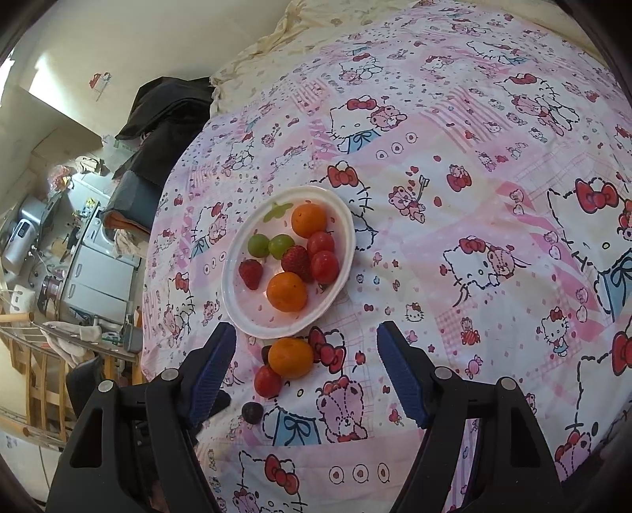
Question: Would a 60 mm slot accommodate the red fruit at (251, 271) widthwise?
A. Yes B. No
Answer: A

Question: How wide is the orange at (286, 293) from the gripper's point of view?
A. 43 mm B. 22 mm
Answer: A

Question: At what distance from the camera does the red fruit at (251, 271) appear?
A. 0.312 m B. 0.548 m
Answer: A

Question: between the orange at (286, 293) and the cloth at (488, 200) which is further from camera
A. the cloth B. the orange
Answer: B

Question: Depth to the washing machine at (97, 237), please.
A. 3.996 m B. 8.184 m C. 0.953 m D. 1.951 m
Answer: D

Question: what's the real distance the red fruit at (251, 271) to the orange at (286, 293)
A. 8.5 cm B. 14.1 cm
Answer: A

